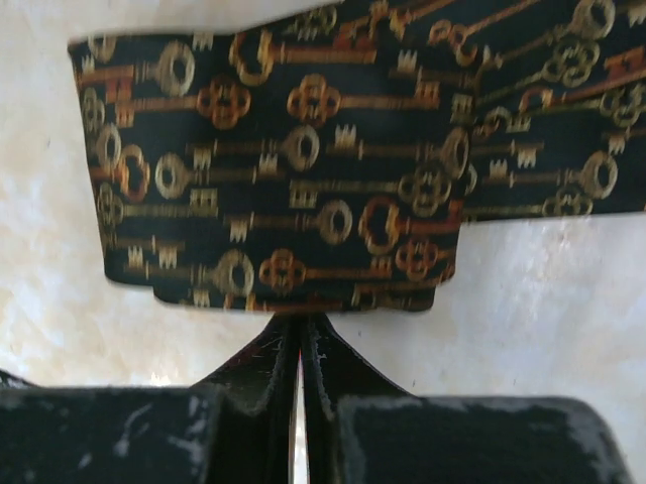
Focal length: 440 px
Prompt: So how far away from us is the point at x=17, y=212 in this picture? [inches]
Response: 6.8

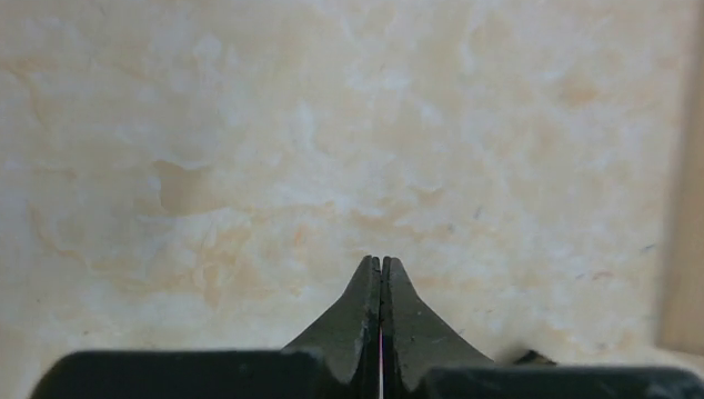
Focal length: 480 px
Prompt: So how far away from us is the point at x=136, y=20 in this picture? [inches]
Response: 10.0

